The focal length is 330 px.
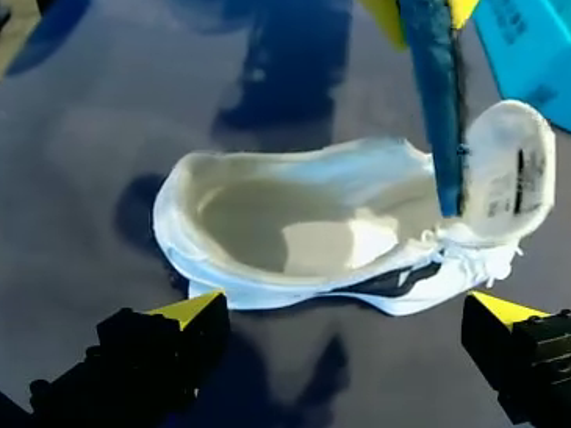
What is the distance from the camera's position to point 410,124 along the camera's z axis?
12.41 inches

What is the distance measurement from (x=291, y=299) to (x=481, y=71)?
40.5 centimetres

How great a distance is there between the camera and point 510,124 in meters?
0.124

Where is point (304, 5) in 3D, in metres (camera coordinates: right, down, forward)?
(0.014, -0.257, 0.350)

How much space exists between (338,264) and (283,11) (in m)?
0.299

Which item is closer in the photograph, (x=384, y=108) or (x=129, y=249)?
(x=129, y=249)

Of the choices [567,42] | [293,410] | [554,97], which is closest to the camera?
[293,410]

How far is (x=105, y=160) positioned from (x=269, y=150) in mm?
145

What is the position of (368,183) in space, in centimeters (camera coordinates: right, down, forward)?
(5.0, -1.8, 19.5)

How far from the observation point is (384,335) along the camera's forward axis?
0.792ft

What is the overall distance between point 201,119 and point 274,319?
6.95 inches

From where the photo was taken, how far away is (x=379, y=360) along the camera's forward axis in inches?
9.22

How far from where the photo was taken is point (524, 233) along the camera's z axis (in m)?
0.109

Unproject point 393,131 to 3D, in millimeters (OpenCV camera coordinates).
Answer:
(106, -81, 307)

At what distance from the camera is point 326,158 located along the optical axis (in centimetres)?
17.7

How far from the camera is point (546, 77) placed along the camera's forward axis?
0.292 meters

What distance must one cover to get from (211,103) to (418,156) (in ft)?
0.637

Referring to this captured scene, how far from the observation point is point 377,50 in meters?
0.344

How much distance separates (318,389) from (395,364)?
65 mm

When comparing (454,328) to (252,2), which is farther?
(252,2)

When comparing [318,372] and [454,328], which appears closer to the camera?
[318,372]

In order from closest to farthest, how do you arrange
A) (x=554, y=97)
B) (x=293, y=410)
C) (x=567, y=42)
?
1. (x=293, y=410)
2. (x=567, y=42)
3. (x=554, y=97)

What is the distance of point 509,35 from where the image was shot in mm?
341
